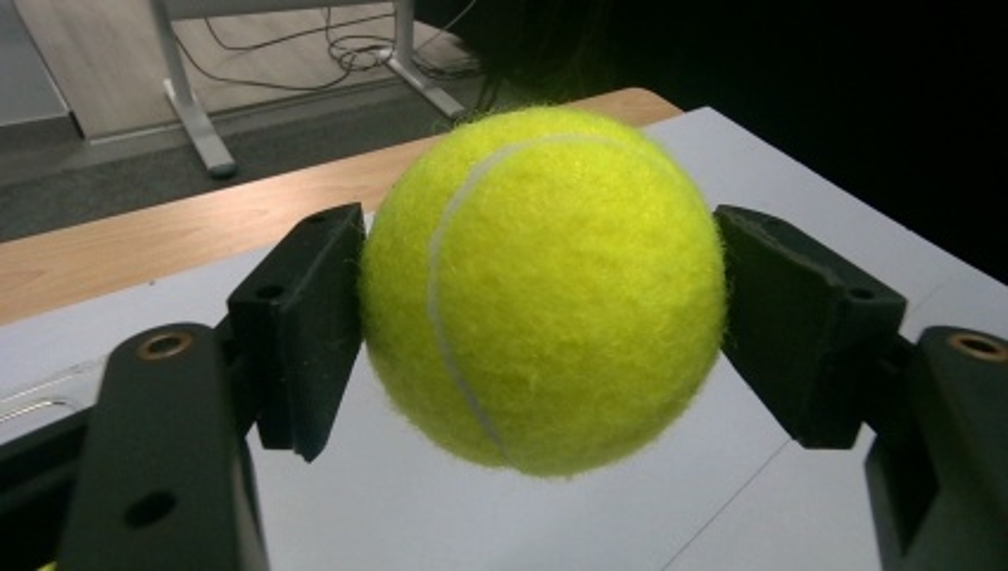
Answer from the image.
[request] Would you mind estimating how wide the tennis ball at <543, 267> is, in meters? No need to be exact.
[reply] 0.07 m
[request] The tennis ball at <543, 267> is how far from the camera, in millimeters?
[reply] 80 mm
